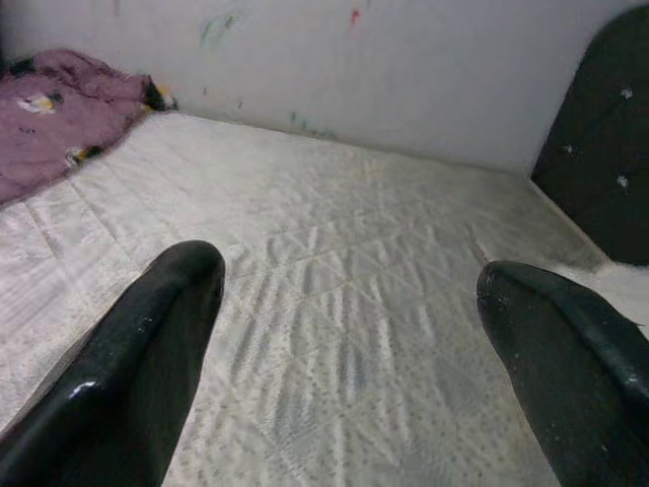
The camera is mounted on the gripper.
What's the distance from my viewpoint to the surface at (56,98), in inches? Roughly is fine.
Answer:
about 45 in
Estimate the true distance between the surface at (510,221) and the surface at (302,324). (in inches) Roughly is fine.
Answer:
about 28 in
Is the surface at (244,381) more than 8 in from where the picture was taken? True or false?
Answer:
true
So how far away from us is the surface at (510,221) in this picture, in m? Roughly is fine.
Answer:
about 1.08 m
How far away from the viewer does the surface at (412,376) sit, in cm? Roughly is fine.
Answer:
about 57 cm
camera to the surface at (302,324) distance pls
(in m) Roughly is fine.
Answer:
about 0.62 m
